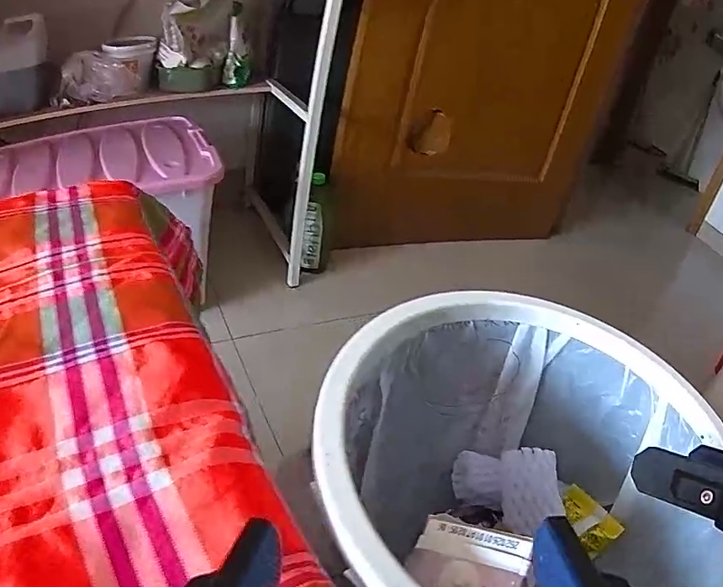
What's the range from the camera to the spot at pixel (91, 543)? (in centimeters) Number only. 15
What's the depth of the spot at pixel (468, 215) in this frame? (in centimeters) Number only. 142
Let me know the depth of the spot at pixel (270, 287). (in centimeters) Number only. 115
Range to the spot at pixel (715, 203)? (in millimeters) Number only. 2018
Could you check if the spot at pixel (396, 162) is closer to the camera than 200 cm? Yes
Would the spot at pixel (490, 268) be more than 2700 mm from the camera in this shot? No
